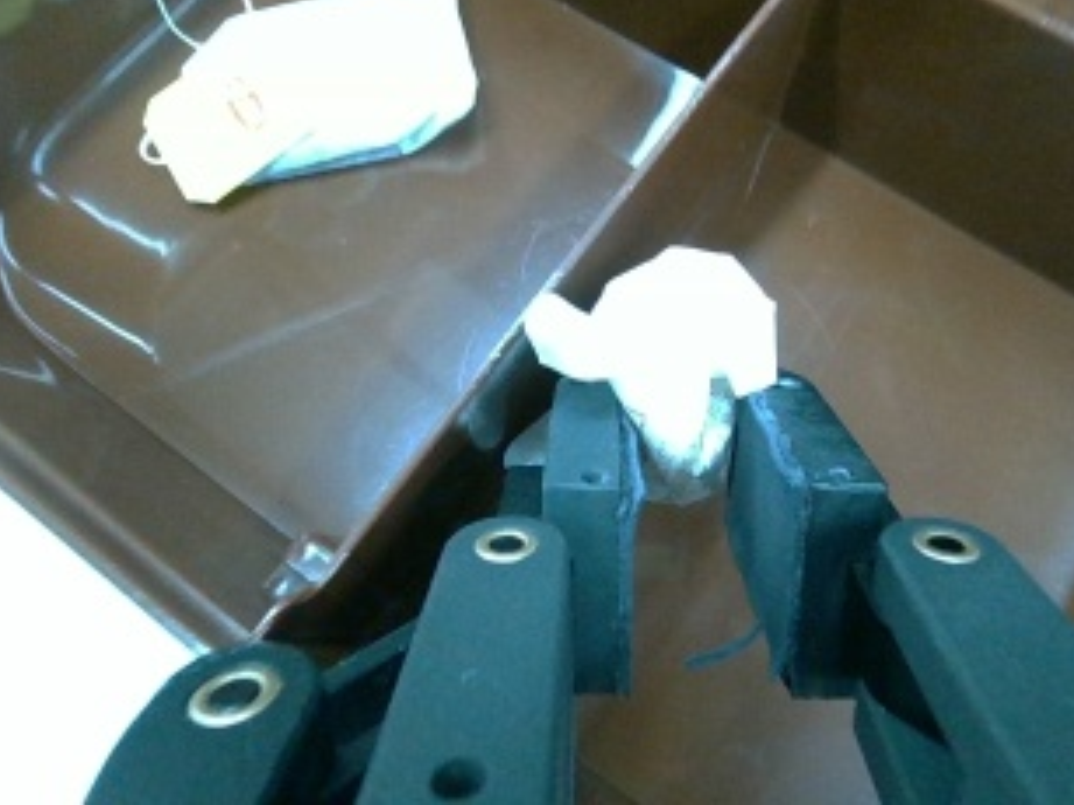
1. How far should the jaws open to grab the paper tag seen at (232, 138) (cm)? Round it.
Approximately 2 cm.
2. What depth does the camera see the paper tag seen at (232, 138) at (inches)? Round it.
Around 6 in.
